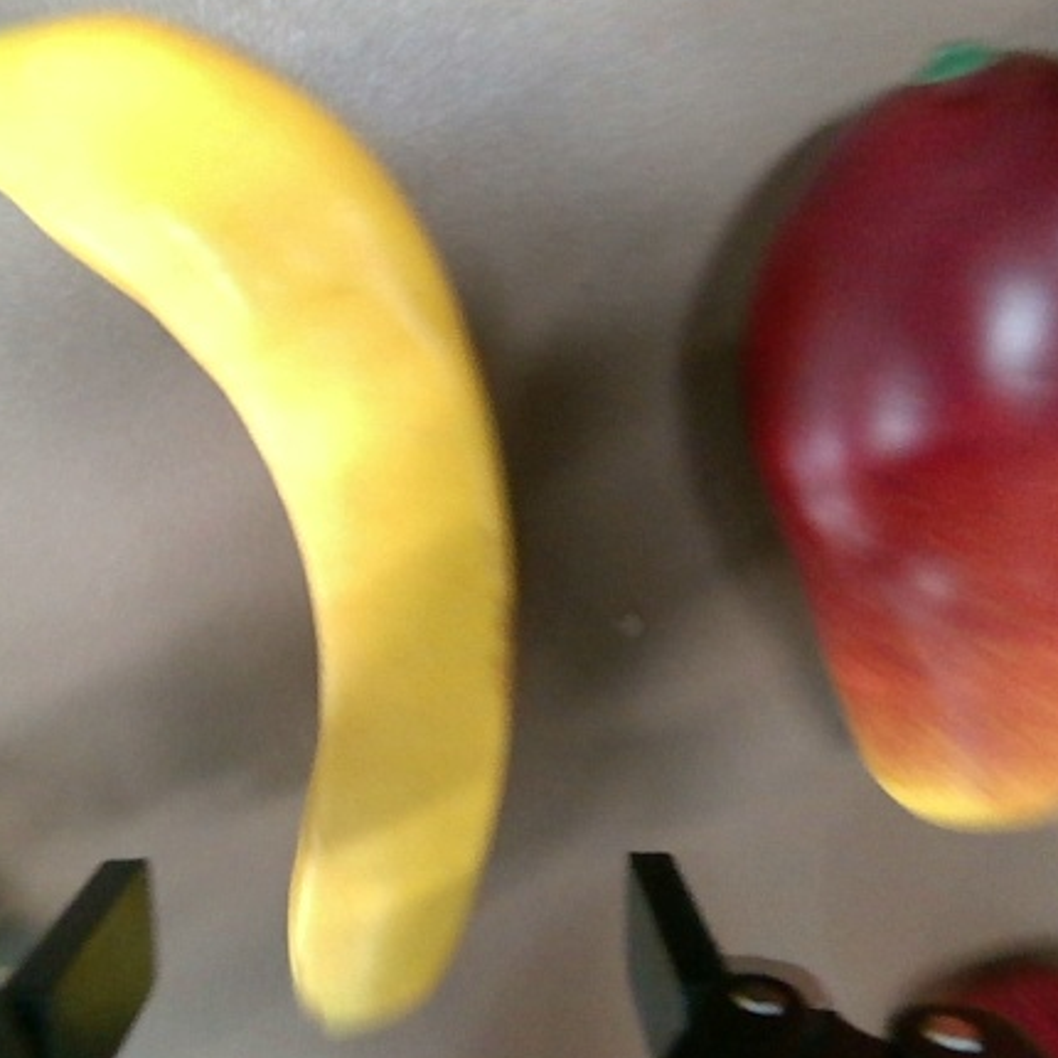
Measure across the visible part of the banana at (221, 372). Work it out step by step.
True size ≈ 14.8 cm
Endpoints: (23, 26), (491, 841)
Apparent size = √((491 − 23)² + (841 − 26)²) = 940 px
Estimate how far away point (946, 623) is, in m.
0.134
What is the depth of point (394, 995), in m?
0.180
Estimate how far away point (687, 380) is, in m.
0.169
